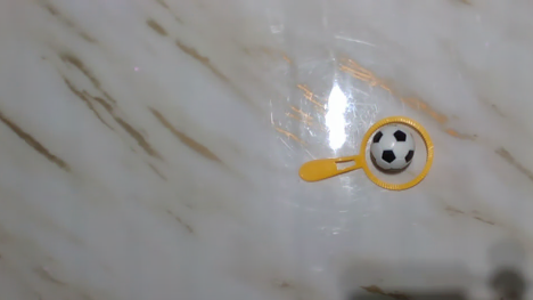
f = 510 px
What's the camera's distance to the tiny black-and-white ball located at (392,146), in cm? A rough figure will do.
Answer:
39cm
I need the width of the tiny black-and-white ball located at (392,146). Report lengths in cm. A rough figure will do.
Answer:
3cm
